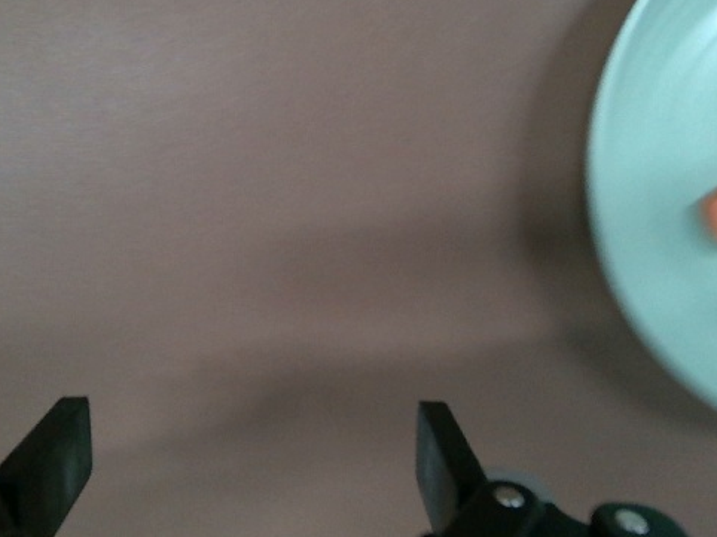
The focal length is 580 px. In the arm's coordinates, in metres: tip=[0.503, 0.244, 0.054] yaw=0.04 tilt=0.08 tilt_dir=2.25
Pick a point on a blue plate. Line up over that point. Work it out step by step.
Blue plate: pixel (682, 107)
Spot straight below the gripper: (274, 351)
Offset right in the picture: about 0.149 m
Offset up in the picture: about 0.090 m
Picture right, in the arm's axes = (cos(yaw), sin(yaw)) = (cos(0.04), sin(0.04)) = (0.999, 0.040)
Picture up, in the arm's axes = (-sin(yaw), cos(yaw)) = (-0.040, 0.999)
Move = offset right * picture right + offset up * picture up = 0.149 * (0.999, 0.040) + 0.090 * (-0.040, 0.999) = (0.145, 0.096) m
New position = tip + move = (0.503, 0.244) + (0.145, 0.096) = (0.648, 0.340) m
Distance to move = sqrt(0.145^2 + 0.096^2) = 0.174 m
Lined up before moving (within 0.02 m)? 0.174 >= 0.02, so no
